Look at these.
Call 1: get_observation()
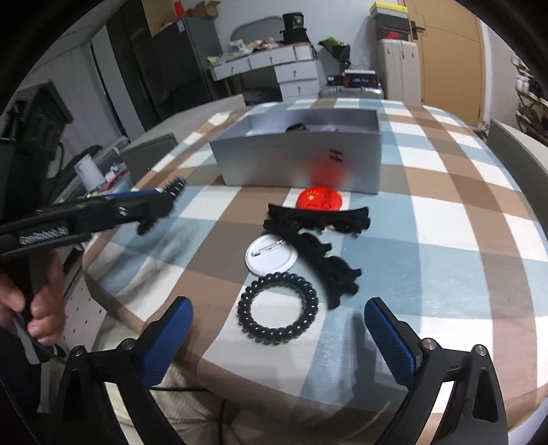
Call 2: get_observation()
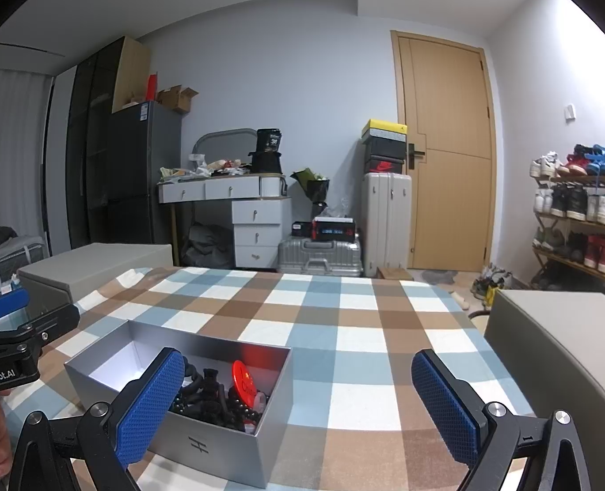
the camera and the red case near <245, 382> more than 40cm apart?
no
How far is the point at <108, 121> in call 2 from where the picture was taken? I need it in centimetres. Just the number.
173.9
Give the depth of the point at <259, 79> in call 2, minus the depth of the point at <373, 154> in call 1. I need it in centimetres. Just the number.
183.5
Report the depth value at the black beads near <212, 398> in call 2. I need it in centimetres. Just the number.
17.7
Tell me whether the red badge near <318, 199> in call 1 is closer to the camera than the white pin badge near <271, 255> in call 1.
no
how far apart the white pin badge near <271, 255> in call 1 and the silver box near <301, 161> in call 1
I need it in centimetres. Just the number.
9.7
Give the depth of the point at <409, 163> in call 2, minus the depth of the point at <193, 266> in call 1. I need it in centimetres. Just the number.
181.6
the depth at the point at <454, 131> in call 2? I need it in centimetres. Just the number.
186.8
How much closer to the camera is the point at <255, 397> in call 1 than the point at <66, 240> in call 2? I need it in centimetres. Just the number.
201.8
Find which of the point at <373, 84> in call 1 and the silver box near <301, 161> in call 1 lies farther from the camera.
point at <373, 84> in call 1
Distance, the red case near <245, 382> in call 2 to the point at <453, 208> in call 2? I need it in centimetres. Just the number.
227.0
